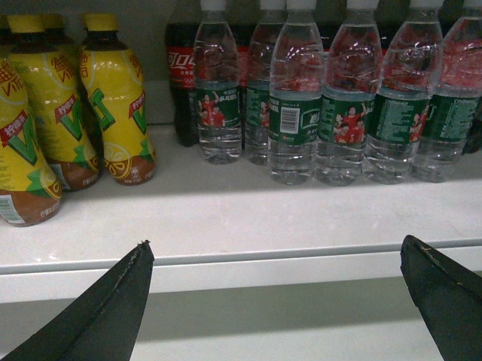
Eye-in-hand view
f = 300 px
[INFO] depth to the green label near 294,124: 0.355 metres.
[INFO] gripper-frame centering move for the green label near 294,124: 0.047 metres to the right and 0.045 metres down.
